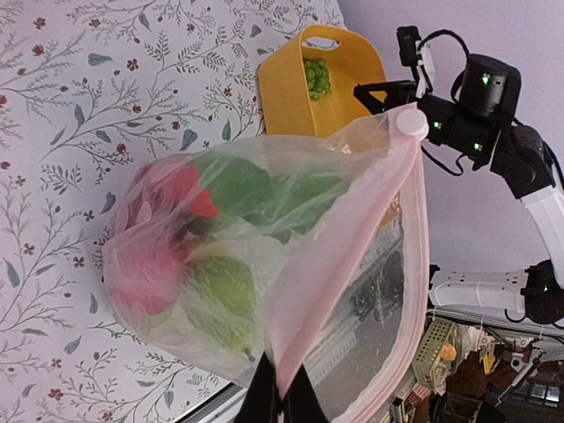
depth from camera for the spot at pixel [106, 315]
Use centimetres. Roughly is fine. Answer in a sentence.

The estimated depth of the spot at pixel [106, 315] from the camera is 30 centimetres.

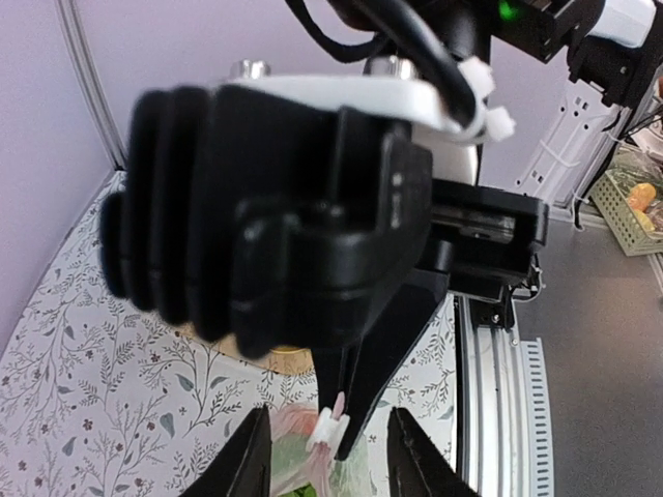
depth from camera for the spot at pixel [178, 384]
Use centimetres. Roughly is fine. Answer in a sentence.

The estimated depth of the spot at pixel [178, 384] from the camera is 41 centimetres.

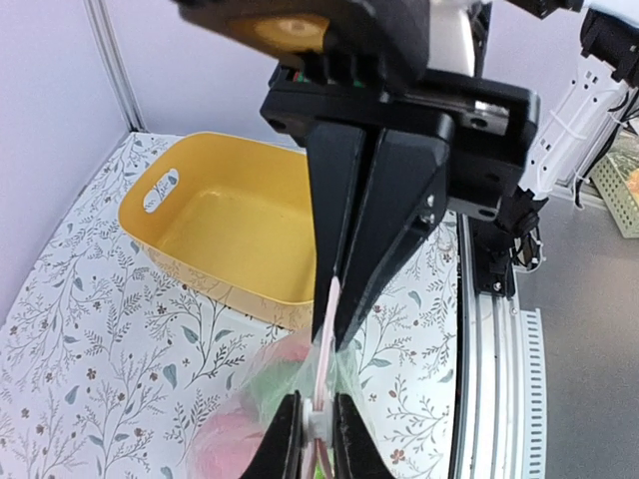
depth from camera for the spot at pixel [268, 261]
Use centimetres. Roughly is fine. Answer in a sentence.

The estimated depth of the spot at pixel [268, 261] from the camera is 49 centimetres.

